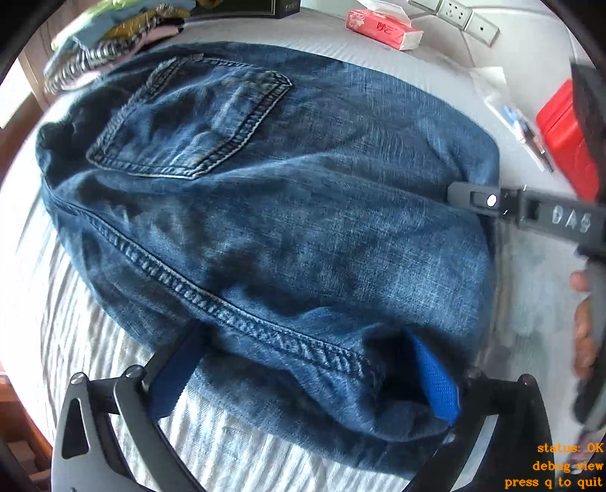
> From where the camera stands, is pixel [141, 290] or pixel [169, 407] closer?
pixel [169, 407]
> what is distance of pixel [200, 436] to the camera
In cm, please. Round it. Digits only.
10
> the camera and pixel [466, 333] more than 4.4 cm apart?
Yes
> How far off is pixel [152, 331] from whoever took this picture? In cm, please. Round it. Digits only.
10
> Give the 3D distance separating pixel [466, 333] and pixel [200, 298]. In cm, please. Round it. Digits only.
14
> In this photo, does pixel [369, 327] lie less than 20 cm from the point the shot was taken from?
Yes
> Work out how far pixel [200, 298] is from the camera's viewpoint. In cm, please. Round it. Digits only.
11
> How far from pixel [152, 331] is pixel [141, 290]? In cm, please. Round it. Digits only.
2
